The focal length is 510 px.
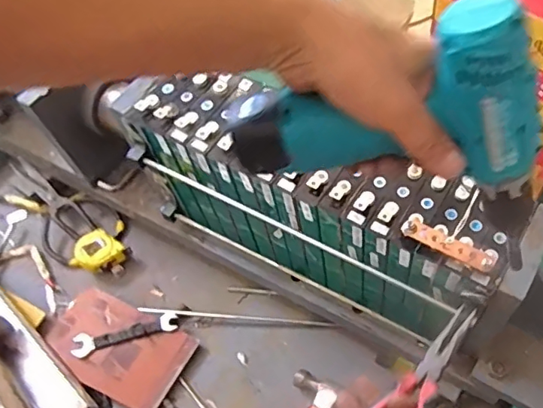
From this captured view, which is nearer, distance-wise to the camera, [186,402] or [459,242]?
[459,242]

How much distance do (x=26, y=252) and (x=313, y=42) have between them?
81.3 centimetres

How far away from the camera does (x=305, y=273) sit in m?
0.764

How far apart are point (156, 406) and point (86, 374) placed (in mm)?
122

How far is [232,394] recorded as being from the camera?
0.778m

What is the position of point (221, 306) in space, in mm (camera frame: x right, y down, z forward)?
(-81, 177, 876)

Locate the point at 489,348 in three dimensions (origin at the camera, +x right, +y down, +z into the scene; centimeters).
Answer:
(29.8, 19.7, 64.1)

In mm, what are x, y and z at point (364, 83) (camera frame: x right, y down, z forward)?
(53, -65, 293)

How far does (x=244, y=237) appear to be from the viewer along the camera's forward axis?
80.6 centimetres

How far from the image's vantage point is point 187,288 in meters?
0.897

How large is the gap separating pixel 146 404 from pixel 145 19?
64.8 cm

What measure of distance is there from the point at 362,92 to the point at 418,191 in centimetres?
32.5

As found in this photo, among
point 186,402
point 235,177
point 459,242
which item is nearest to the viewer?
point 459,242

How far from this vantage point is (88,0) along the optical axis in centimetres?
26.9

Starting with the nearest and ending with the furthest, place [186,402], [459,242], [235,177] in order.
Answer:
[459,242], [235,177], [186,402]

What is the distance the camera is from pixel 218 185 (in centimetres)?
70.5

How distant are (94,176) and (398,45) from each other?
714 mm

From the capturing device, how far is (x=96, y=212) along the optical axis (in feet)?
3.315

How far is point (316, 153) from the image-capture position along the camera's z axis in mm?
349

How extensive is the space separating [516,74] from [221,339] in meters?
0.660

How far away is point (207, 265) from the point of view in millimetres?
914

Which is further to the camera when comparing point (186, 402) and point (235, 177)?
point (186, 402)
